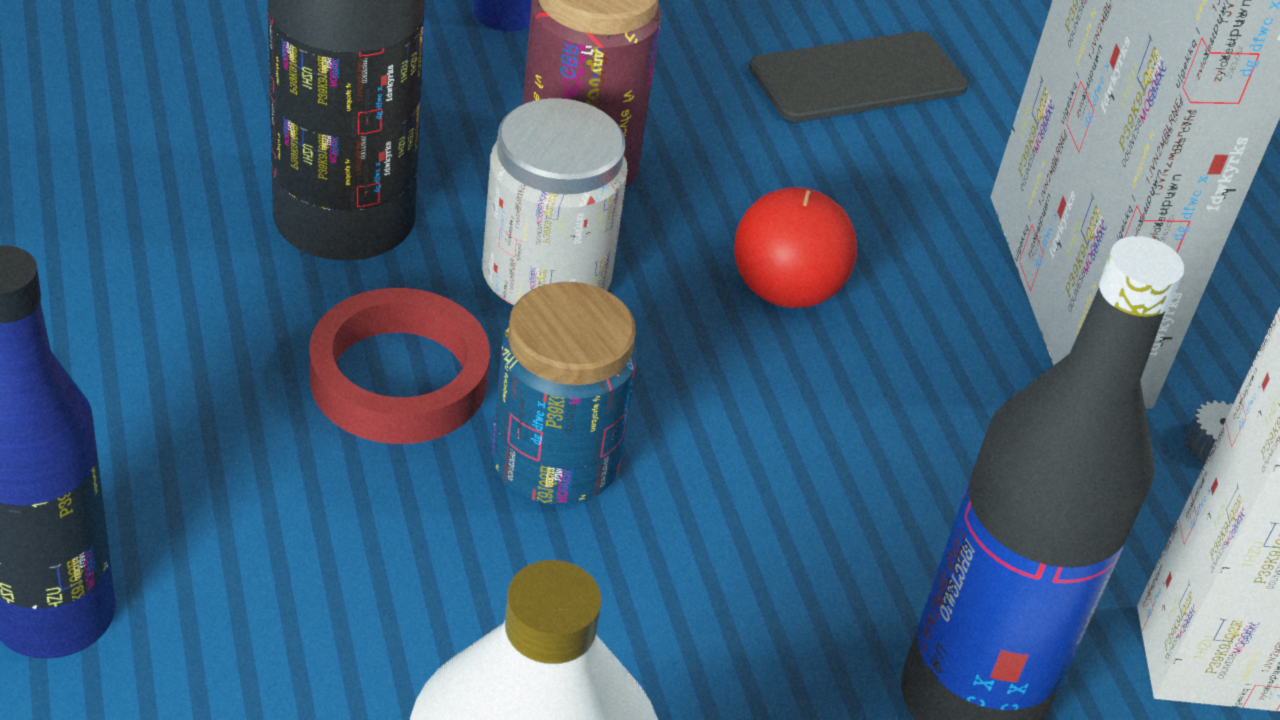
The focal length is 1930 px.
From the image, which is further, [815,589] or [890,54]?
[890,54]

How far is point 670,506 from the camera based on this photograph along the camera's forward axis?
106.3 centimetres

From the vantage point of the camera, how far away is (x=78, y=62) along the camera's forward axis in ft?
4.199

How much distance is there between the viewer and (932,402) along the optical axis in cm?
114.5

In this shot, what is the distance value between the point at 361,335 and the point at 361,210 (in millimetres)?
78

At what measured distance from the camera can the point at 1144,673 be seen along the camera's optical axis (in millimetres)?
1019

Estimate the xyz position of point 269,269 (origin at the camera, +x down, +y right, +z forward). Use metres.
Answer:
(-0.054, -0.223, 1.160)

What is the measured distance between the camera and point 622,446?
1.057 meters

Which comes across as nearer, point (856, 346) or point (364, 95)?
point (364, 95)

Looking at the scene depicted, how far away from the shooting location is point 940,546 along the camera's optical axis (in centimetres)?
106.5

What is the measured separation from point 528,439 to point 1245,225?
0.561 metres

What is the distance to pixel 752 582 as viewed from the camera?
40.63 inches

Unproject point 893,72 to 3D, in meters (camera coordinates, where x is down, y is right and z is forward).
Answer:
(-0.203, 0.179, 1.364)

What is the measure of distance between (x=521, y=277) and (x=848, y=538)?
24.7 centimetres

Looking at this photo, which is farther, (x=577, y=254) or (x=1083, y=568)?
(x=577, y=254)

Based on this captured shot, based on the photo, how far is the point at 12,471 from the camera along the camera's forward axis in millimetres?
850

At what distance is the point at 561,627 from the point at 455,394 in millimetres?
474

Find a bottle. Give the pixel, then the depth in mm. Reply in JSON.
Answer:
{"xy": [1046, 511], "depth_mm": 843}
